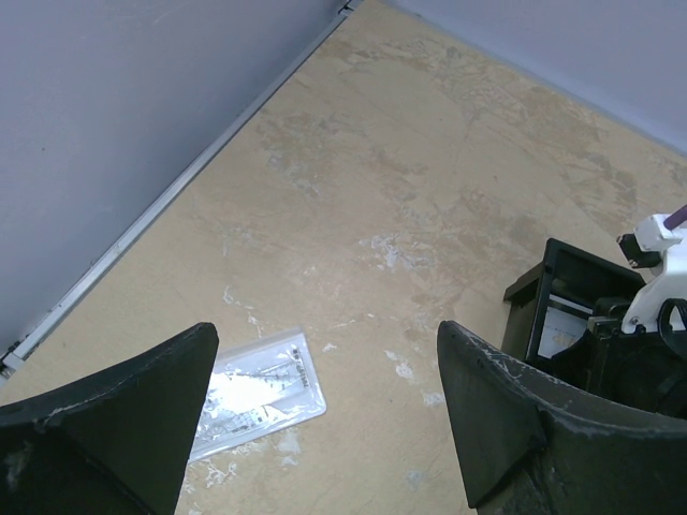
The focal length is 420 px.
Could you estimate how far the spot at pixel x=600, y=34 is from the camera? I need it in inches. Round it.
Estimated at 20 inches.
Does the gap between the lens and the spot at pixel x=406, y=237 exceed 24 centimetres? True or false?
true
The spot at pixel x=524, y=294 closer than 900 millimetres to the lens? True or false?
true
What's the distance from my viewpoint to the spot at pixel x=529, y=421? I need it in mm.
Depth: 76 millimetres.
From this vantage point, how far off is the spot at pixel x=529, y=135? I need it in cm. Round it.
That's 53 centimetres.
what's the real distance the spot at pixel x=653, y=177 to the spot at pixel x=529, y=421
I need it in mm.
About 588 millimetres, straight-line.
